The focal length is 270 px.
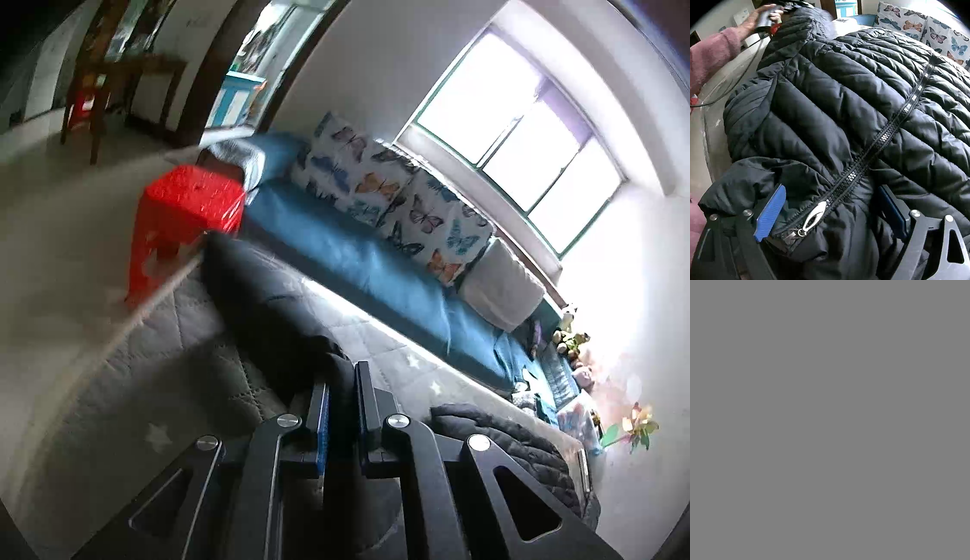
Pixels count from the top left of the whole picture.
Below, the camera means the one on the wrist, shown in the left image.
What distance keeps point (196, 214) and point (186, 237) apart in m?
0.072

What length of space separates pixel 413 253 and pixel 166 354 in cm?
152.7

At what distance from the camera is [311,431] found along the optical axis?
0.236 ft

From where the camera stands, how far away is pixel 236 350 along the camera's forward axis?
23.2 cm

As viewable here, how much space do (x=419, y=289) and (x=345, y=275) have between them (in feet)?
1.572

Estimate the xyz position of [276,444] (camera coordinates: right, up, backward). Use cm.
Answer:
(-1.9, -4.1, -6.4)

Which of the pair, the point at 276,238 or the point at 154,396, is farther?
the point at 276,238

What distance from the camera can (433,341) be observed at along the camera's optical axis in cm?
112.5

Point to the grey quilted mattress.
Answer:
(143, 387)

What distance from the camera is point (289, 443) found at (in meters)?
0.070

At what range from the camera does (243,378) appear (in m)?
0.217

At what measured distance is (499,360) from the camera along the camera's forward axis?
4.388ft

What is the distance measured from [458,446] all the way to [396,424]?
0.070 ft

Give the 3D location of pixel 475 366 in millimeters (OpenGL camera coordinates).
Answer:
(672, -348, -1200)

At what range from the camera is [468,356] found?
1.180 m

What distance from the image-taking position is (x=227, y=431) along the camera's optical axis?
17.7 cm

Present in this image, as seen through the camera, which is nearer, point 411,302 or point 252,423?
point 252,423

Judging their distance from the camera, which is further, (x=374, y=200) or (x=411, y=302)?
(x=374, y=200)
